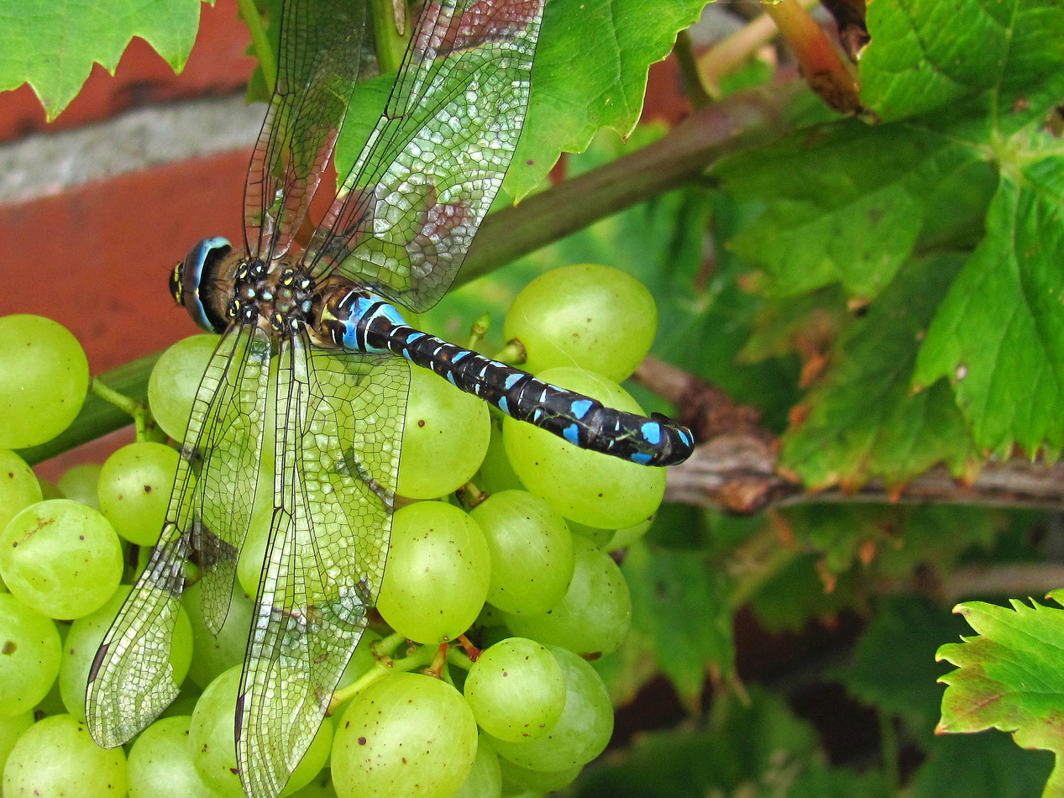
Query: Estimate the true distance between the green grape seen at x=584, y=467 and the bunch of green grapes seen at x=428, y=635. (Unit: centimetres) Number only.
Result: 2.3
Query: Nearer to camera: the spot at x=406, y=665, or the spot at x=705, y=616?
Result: spot at x=406, y=665
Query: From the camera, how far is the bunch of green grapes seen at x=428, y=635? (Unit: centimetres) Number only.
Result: 14.2
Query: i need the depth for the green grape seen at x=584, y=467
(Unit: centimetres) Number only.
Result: 14.8
